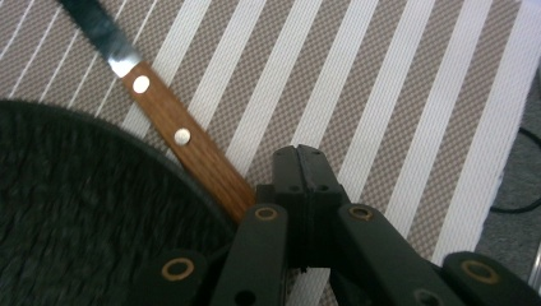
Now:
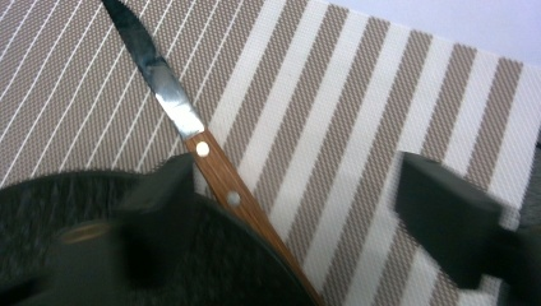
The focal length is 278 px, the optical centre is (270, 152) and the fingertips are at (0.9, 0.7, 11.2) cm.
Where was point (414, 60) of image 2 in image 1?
out of view
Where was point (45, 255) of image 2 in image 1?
out of view
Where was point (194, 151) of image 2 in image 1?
[131, 86]
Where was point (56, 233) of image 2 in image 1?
out of view
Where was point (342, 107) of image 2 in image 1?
[311, 45]
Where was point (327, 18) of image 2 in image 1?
out of view
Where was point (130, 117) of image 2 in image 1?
[57, 55]
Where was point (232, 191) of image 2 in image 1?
[181, 129]
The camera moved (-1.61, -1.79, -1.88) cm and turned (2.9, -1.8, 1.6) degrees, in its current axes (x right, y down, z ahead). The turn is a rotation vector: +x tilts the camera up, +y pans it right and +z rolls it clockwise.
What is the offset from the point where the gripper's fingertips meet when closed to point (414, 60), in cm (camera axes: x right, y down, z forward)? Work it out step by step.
In image 1: out of view, so can't triangulate
Depth by eye ≈ 14.1 cm
Right of the camera = (x - centre x) · depth / focal length = (414 - 270) · 14.1 / 278 = 7.3 cm
Down from the camera = (y - centre y) · depth / focal length = (60 - 152) · 14.1 / 278 = -4.7 cm
From the fingertips = (right, down, depth) - fingertips = (7.3, -4.7, 14.1) - (0.9, 0.7, 11.2) = (6.4, -5.4, 2.9) cm
Between the fingers? no
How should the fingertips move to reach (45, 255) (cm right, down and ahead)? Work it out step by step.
In image 1: out of view, so can't triangulate
Depth by eye ≈ 11.9 cm
Right of the camera = (x - centre x) · depth / focal length = (45 - 270) · 11.9 / 278 = -9.6 cm
Down from the camera = (y - centre y) · depth / focal length = (255 - 152) · 11.9 / 278 = 4.4 cm
From the fingertips = (right, down, depth) - fingertips = (-9.6, 4.4, 11.9) - (0.9, 0.7, 11.2) = (-10.5, 3.7, 0.7) cm
Between the fingers? no
